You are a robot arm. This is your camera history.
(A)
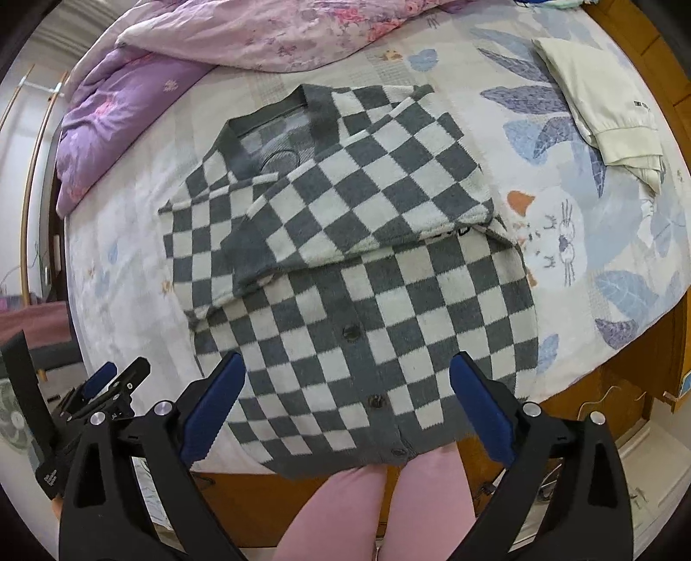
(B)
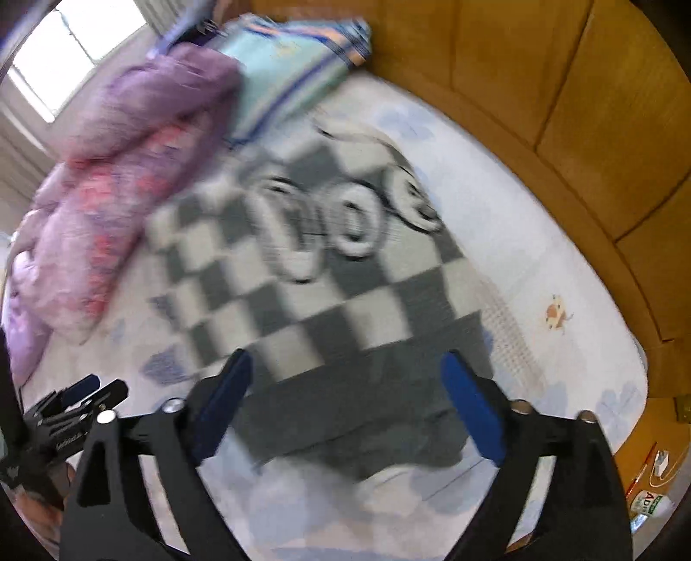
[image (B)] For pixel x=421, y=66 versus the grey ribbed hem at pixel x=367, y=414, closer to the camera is the grey ribbed hem at pixel x=367, y=414.
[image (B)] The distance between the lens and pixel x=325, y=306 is 0.25 metres.
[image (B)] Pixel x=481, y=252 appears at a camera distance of 0.33 metres.
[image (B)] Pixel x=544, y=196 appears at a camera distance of 0.31 metres.
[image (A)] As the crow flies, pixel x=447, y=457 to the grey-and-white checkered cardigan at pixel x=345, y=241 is 0.39 metres.
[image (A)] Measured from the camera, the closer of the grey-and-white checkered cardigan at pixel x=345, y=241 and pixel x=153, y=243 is the grey-and-white checkered cardigan at pixel x=345, y=241.
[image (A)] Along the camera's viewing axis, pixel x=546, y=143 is 0.31 metres out.
